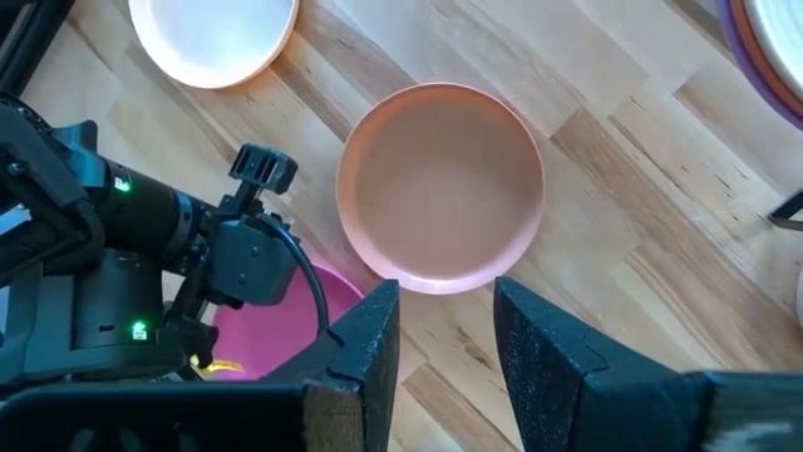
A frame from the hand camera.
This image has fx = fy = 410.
How far forward, along the gripper's axis, is the tan-pink plate @ x=442, y=171 from the tips of the jaws, in centimeters?
27.3 cm

Can you confirm the jaws are lined up with the tan-pink plate @ x=442, y=171 to within 2 cm? Yes or no?
no

